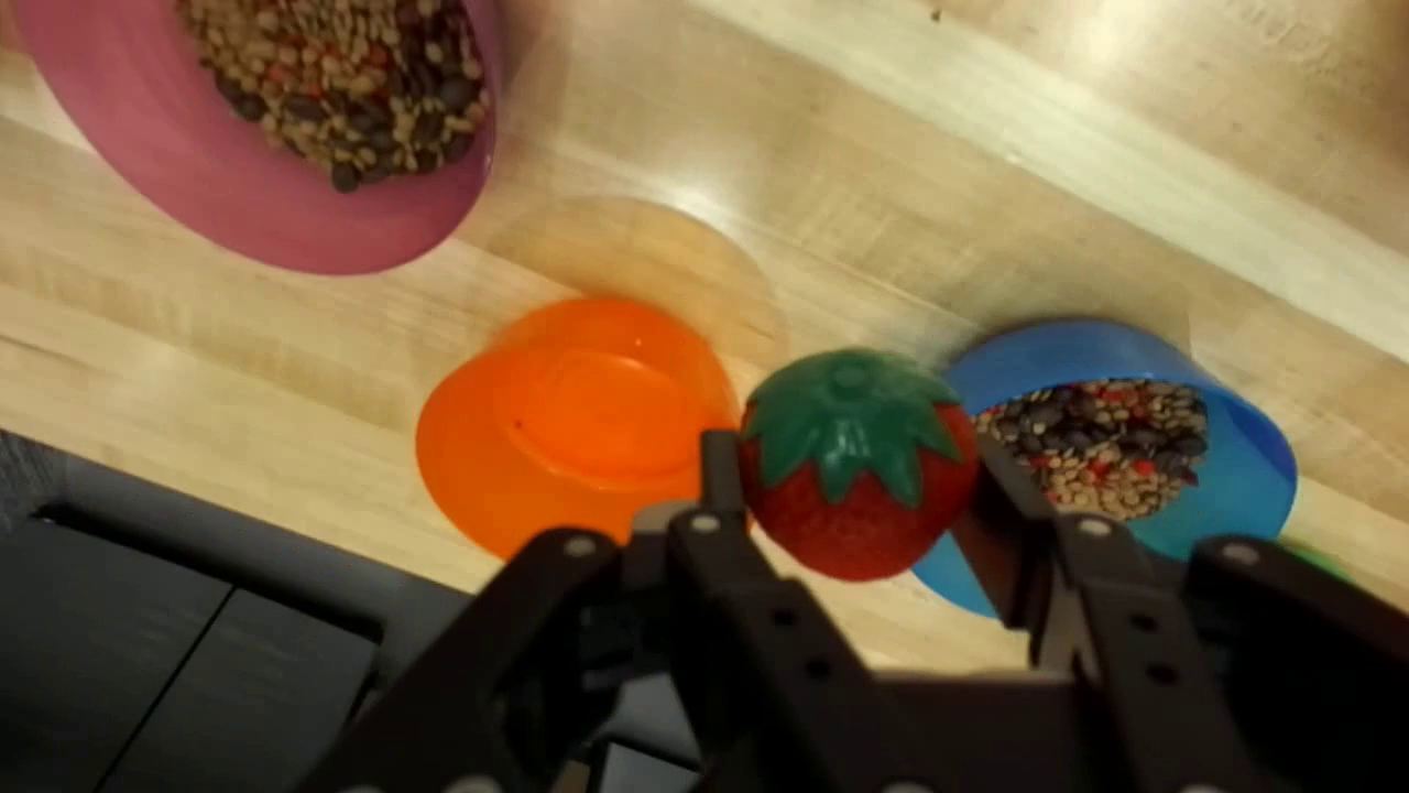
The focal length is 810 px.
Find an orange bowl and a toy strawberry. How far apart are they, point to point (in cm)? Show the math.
Orange bowl: at (585, 413), depth ≈ 32.1 cm
Toy strawberry: at (858, 529), depth ≈ 13.8 cm
Gap across the image ≈ 7.6 cm
Depth gap = 32.1 - 13.8 = 18.3 cm
Straight-line distance = sqrt(gap across the image^2 + depth gap^2) = sqrt(7.6^2 + 18.3^2) = 19.8 cm
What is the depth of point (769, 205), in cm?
25.9
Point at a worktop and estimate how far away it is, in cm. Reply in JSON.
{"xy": [937, 176], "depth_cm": 24.6}
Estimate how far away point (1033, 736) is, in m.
0.086
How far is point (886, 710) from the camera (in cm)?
7.8
